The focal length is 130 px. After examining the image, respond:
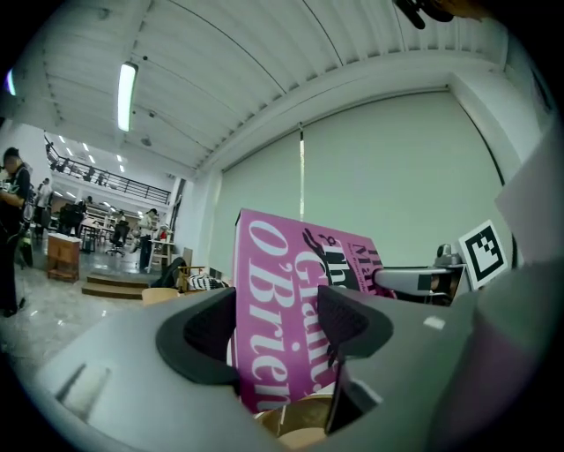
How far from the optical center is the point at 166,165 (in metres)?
2.381

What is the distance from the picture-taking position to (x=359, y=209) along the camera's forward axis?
862 mm

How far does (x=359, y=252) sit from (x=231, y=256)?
1774 mm

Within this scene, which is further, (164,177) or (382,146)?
(164,177)

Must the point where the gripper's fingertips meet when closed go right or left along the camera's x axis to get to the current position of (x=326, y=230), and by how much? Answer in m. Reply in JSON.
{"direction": "right", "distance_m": 0.042}

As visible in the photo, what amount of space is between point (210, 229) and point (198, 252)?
435mm

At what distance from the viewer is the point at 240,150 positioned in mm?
1963

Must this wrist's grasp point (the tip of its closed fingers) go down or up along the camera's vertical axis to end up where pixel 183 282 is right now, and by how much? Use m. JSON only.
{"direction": "down", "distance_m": 0.816}

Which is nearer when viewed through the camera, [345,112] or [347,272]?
[347,272]

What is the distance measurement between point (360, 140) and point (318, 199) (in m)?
0.652

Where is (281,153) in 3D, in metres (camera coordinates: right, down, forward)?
(0.041, -0.839, 1.505)

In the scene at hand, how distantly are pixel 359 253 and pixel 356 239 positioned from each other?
18 mm

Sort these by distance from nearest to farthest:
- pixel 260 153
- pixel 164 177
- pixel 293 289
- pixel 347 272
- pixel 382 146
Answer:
pixel 293 289 → pixel 347 272 → pixel 382 146 → pixel 260 153 → pixel 164 177

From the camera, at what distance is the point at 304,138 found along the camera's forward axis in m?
1.328

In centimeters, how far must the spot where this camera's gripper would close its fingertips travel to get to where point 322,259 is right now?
3.9

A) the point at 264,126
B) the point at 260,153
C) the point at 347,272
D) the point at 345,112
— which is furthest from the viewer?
the point at 260,153

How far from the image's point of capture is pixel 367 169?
34.32 inches

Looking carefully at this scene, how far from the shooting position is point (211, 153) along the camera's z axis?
236.0cm

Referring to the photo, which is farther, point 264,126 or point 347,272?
point 264,126

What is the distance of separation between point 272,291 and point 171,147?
3.331m

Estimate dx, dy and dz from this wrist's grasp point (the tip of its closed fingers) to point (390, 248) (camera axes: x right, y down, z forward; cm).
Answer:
(70.9, 11.4, 57.8)

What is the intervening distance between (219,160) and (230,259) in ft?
6.000

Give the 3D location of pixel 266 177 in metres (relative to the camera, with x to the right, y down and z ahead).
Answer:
(-0.143, -0.556, 1.579)

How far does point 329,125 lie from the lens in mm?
1156

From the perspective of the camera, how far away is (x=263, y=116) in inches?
56.11

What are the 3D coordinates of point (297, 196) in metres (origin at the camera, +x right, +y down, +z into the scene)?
(0.182, -0.244, 1.231)

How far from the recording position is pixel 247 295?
0.079 m
